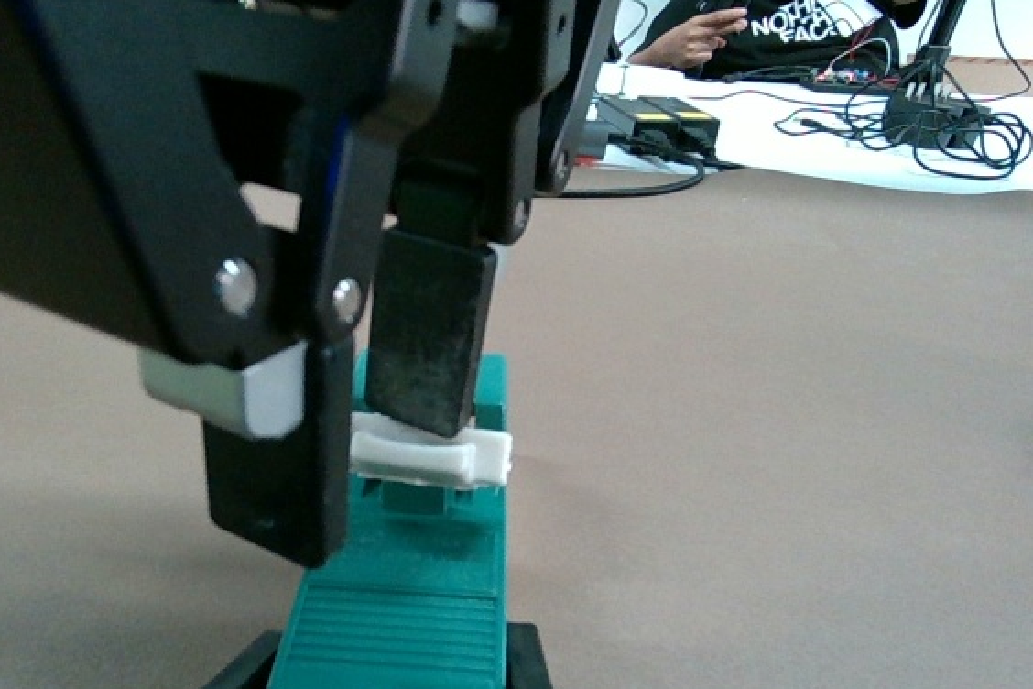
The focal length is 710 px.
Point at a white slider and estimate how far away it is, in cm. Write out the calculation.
Position in the image: (387, 448)
Edge pixels: (425, 485), (432, 434)
Span in the image = √((432 − 425)² + (485 − 434)²) = 51 px
Actual span ≈ 1.1 cm
Depth = focal length × actual span ÷ span in the image = 710 × 1.1 ÷ 51 = 15.3 cm
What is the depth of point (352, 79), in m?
0.08
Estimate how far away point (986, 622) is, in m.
0.18
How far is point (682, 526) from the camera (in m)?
0.21
